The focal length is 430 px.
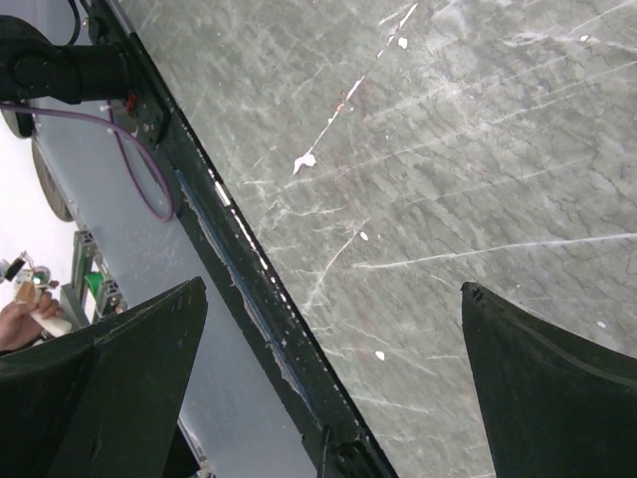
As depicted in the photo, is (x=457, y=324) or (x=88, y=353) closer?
(x=88, y=353)

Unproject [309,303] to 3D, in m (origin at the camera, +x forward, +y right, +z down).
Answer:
(0.423, -0.009, 0.062)

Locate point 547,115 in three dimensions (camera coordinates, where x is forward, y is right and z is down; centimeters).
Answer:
(21.7, 12.0, -6.5)

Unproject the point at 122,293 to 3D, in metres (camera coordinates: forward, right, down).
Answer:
(0.871, -0.382, 0.106)

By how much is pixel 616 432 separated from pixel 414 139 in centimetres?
24.2

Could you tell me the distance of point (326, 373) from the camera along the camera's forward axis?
0.44 metres

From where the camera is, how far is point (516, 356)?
0.315ft

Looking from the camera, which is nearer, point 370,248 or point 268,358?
point 370,248

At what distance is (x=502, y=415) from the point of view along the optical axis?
106 millimetres

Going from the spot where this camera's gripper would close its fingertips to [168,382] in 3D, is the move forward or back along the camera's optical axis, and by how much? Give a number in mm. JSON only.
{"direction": "back", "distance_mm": 27}

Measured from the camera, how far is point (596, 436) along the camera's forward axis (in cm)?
6.5

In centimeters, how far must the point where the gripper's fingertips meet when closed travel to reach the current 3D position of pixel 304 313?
29.1

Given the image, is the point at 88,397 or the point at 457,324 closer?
the point at 88,397

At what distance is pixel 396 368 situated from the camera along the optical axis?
36.0 centimetres

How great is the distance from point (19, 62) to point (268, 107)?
0.885ft

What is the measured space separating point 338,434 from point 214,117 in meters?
0.35

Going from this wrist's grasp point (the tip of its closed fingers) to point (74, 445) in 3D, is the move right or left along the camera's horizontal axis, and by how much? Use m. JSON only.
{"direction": "left", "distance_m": 0.049}

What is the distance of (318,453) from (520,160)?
0.39 metres

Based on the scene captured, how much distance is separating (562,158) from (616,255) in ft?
0.19

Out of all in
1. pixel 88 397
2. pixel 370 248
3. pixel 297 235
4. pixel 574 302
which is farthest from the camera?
pixel 297 235

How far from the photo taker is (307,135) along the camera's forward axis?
1.165 feet

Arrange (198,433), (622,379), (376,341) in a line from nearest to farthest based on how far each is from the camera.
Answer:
(622,379) < (376,341) < (198,433)

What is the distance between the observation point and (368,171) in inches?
12.56

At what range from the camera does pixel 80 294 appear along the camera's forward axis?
3.443 ft

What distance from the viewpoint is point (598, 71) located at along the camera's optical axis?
7.68 inches

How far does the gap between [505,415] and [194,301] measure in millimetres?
97

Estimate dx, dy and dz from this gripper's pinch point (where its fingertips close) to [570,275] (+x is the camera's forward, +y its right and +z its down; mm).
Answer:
(82, 137, 2)
